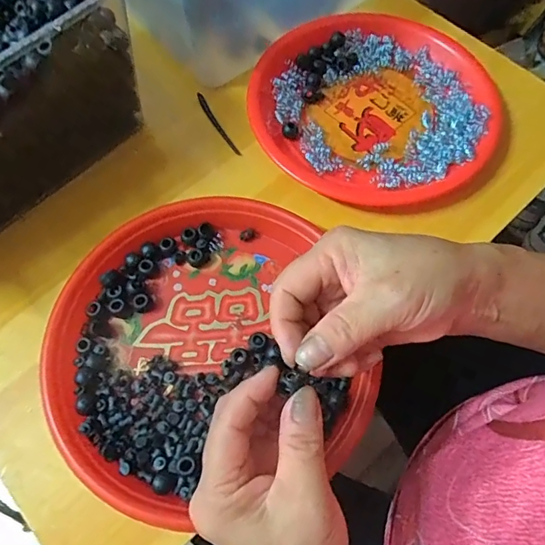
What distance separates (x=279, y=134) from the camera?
0.427 m

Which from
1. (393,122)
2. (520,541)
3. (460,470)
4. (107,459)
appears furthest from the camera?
(393,122)

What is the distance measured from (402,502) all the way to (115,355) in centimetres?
24.6

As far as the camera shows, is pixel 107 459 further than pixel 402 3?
No

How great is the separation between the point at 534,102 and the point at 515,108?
2.1cm

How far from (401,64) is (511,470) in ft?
1.304

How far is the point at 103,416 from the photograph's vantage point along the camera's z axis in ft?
1.071

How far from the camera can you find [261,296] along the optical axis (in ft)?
1.219

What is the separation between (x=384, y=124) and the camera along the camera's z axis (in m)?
0.442

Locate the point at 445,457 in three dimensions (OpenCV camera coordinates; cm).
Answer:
(10.9, 11.6, 28.9)

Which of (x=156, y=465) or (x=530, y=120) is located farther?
(x=530, y=120)

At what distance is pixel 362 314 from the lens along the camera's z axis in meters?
0.221

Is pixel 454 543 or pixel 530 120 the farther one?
pixel 530 120

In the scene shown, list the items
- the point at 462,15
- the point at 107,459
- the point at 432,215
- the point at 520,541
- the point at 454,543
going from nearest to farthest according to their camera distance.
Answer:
the point at 520,541 < the point at 454,543 < the point at 107,459 < the point at 432,215 < the point at 462,15

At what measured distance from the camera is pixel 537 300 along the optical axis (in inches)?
10.43

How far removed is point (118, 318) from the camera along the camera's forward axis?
364mm

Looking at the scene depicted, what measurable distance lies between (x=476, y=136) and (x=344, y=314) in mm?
279

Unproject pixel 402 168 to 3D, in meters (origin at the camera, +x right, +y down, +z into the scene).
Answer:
(0.117, -0.094, 0.415)

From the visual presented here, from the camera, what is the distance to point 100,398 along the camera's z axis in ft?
1.089

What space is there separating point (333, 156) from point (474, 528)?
309 millimetres

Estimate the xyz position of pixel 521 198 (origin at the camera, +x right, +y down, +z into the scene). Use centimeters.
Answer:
(23.0, -6.9, 42.4)

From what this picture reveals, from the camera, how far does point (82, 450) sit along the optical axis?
1.002 ft

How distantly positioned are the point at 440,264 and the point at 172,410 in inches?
8.23
